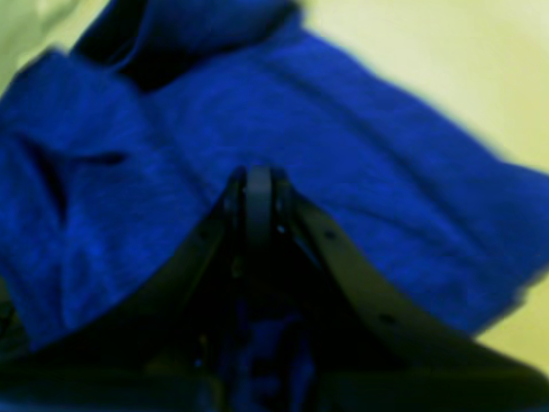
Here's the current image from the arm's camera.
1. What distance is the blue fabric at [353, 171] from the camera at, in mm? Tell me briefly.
The depth of the blue fabric at [353, 171] is 146 mm.
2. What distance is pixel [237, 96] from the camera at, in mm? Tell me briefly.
The depth of pixel [237, 96] is 165 mm.
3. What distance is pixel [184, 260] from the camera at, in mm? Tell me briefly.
The depth of pixel [184, 260] is 76 mm.
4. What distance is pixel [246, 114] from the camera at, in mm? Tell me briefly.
The depth of pixel [246, 114] is 163 mm.
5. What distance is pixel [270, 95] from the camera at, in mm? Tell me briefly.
The depth of pixel [270, 95] is 162 mm.
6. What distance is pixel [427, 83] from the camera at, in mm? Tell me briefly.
The depth of pixel [427, 83] is 148 mm.
